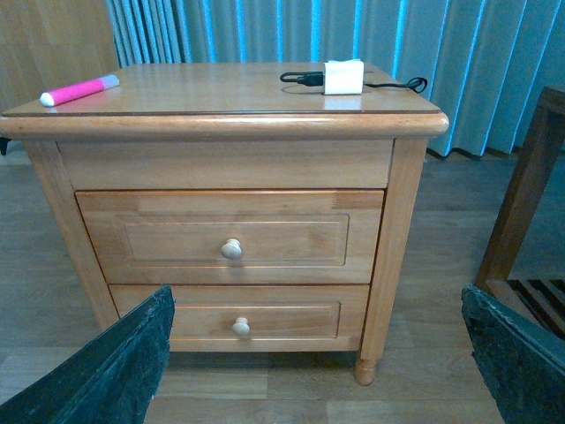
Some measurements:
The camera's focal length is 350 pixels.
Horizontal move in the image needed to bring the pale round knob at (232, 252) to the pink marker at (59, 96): left.
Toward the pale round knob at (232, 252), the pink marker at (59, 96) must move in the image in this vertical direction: down.
